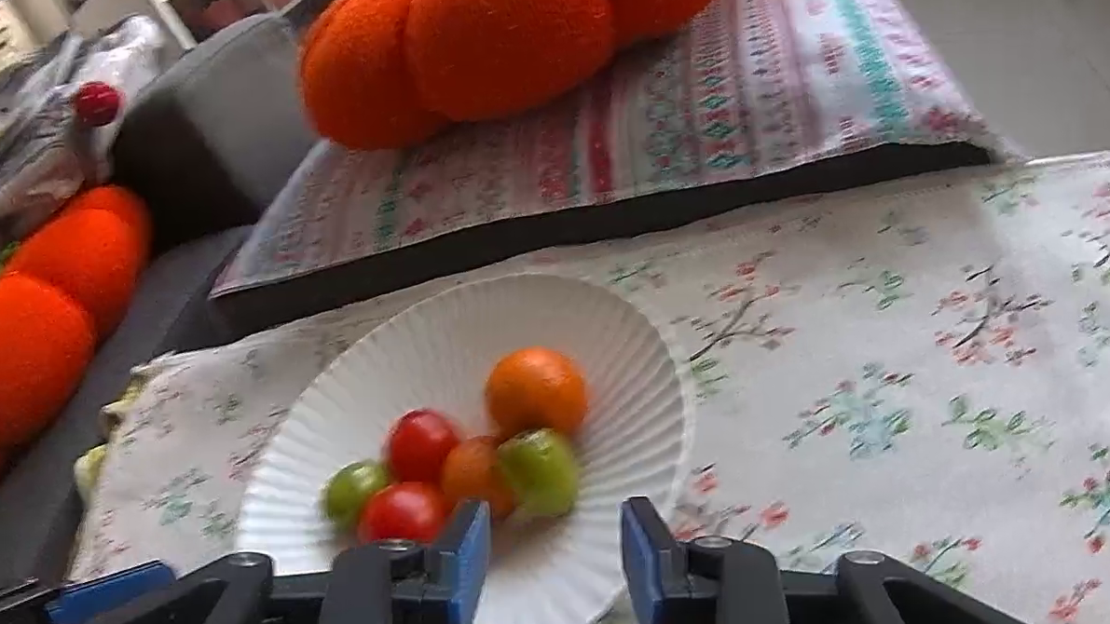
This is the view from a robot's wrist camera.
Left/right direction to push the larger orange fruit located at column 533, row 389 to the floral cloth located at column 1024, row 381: right.
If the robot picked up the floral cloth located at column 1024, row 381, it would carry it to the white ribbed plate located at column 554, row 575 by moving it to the left in the frame.
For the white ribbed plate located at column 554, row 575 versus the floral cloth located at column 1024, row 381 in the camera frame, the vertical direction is down.
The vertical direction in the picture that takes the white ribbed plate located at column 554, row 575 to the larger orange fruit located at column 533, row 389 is up.
